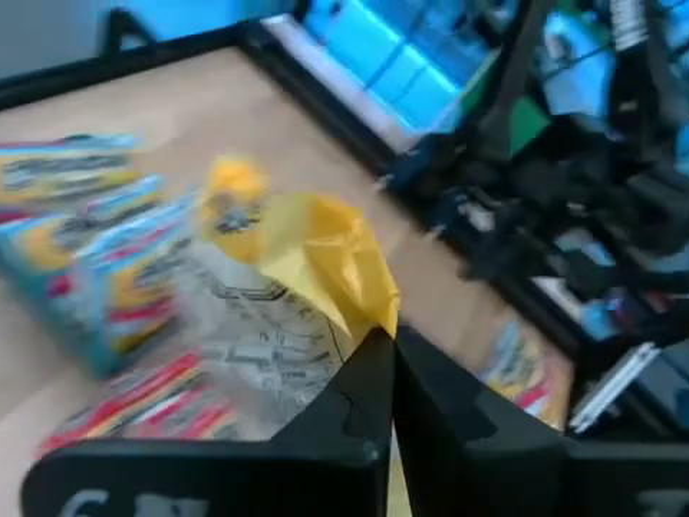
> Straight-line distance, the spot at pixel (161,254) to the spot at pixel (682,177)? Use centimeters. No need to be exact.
around 45 centimeters
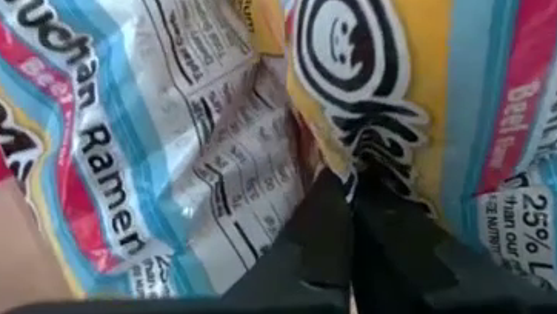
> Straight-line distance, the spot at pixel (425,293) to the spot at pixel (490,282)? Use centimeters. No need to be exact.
around 1 centimeter
